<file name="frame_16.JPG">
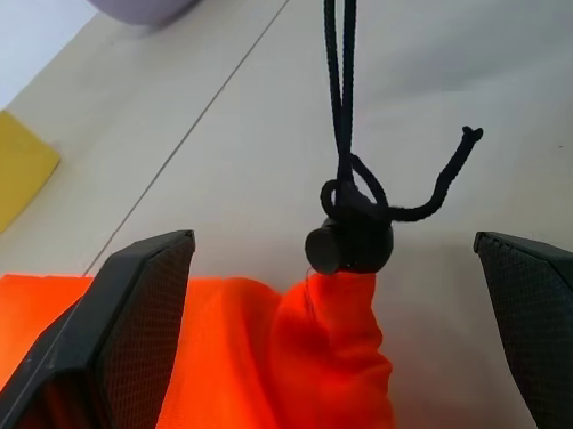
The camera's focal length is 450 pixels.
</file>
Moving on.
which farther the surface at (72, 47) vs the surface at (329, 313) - The surface at (72, 47).
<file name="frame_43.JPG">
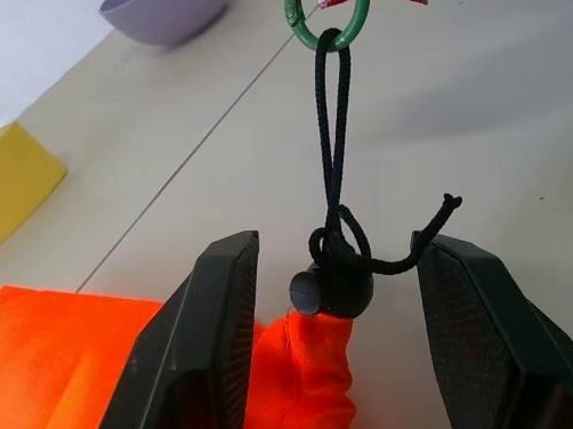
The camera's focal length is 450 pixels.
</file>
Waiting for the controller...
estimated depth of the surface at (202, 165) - 248 mm.
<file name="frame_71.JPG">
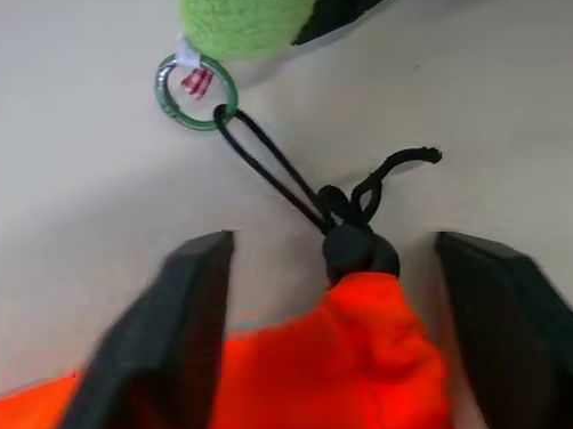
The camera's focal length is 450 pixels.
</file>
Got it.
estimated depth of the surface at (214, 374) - 88 mm.
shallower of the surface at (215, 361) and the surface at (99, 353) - The surface at (99, 353).
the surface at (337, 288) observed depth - 92 mm.
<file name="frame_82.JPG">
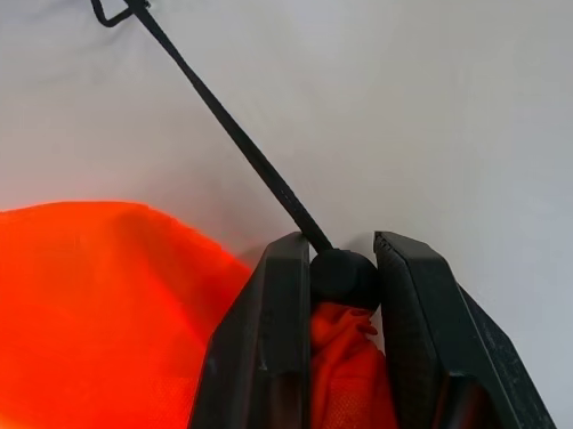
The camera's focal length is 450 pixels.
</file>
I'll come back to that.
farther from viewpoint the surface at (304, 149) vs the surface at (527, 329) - The surface at (304, 149).
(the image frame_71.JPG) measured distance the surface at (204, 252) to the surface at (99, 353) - 28 mm.
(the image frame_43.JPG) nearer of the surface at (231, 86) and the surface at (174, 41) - The surface at (231, 86).
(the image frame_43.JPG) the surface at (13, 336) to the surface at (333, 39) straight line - 152 mm.
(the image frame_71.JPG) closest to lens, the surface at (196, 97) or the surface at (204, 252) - The surface at (204, 252).
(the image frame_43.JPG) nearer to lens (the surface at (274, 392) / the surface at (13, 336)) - The surface at (274, 392).
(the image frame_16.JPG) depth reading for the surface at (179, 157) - 242 mm.
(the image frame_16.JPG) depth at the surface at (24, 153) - 317 mm.
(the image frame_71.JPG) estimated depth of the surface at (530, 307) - 68 mm.
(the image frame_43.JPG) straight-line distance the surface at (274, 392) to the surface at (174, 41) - 373 mm.
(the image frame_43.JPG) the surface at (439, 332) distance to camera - 93 mm.
